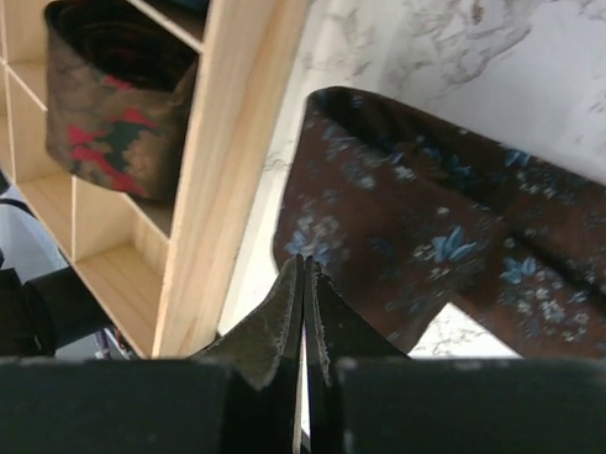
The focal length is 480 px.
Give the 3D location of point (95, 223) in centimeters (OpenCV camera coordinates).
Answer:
(-15.3, -0.3, 35.8)

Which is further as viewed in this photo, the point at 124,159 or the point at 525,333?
the point at 124,159

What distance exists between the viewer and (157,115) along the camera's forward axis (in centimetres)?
22.5

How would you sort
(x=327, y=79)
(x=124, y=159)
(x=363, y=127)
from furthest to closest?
(x=124, y=159), (x=327, y=79), (x=363, y=127)

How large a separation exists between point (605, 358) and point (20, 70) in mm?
388

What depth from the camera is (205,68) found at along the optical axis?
0.193 meters

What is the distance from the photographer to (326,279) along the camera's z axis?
5.01 inches

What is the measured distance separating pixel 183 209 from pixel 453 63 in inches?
5.54

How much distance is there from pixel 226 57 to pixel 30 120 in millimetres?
264

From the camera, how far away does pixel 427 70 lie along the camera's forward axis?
0.182 meters

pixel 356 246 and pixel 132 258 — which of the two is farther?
pixel 132 258

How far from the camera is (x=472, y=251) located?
0.485ft

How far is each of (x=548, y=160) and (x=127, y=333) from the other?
286 mm

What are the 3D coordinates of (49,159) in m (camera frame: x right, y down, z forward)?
(-0.219, -0.059, 0.417)

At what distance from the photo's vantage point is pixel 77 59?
0.215 meters

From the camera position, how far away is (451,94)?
178mm

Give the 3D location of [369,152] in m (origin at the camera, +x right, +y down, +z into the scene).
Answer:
(0.020, -0.023, 0.144)

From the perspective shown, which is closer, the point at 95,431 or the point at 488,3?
the point at 95,431

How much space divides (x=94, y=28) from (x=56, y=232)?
193 millimetres

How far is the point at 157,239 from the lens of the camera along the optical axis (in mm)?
364

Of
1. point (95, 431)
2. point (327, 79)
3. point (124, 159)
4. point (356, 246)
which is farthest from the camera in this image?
point (124, 159)

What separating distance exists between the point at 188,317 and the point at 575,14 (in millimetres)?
259

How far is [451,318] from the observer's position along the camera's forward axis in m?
0.209
